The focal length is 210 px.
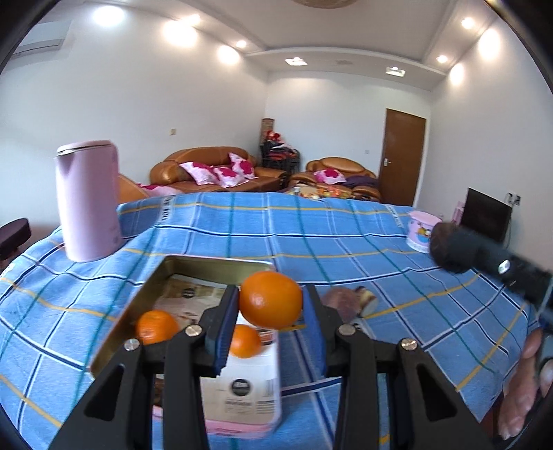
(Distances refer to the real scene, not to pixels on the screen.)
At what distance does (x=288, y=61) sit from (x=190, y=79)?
215.3 cm

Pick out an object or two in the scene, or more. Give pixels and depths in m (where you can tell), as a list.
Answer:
- blue checked cloth [311,235]: 0.454 m
- metal tin [214,264]: 0.272 m
- pink kettle [88,200]
- purple fruit [340,305]

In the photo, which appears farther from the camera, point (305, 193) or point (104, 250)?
point (305, 193)

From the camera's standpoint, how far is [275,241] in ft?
1.37

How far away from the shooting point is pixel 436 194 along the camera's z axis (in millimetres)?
2829

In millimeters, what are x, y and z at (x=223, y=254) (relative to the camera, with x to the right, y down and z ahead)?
(-83, 31, 364)

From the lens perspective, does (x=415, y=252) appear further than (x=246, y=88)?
No

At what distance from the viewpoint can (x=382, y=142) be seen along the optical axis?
3.50 m

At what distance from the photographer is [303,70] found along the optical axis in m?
3.51

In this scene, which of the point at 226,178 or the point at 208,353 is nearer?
the point at 208,353

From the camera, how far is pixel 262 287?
11.2 cm

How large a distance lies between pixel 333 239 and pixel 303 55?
4136 mm

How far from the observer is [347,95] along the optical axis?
341.4 centimetres

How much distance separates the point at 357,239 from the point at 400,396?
0.45 m

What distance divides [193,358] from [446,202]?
3.82 meters

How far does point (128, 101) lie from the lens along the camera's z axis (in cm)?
157.0

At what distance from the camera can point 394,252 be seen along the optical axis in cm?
41.2

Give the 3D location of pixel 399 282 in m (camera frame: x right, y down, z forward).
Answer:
(0.223, 0.079, 0.310)
